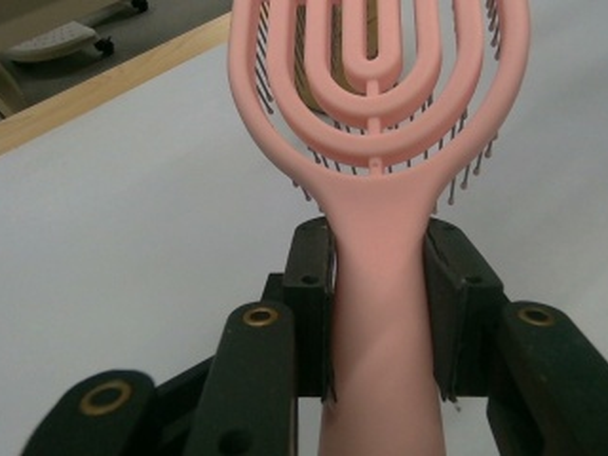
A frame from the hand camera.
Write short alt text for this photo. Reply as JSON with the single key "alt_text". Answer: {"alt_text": "A black two-fingered gripper holding a vented hairbrush over a pale tabletop."}
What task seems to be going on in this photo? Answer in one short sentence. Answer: A gripper is holding a hairbrush by its handle above a table.
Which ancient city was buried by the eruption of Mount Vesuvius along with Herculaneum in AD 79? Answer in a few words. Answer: Pompeii
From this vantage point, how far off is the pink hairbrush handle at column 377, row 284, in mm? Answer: 75mm
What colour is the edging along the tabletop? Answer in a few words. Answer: Light wood brown
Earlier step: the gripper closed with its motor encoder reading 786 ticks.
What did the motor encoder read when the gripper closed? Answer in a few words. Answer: 786 ticks
